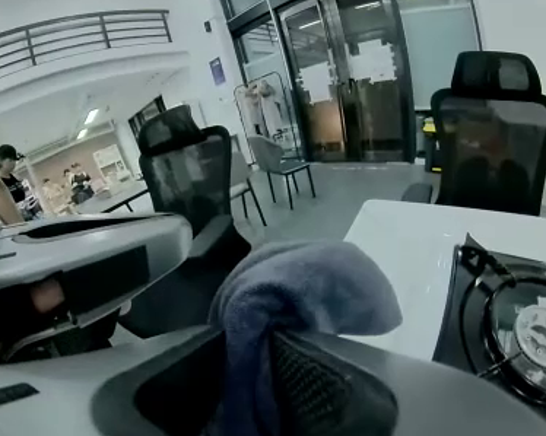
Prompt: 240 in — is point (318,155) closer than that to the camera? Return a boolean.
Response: true

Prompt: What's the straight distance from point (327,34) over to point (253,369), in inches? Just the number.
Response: 140.1

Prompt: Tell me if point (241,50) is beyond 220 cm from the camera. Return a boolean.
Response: true

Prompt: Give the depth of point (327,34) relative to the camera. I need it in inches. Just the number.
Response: 96.6

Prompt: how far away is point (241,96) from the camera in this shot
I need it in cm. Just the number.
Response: 324.0

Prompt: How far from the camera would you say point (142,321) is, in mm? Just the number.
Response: 707

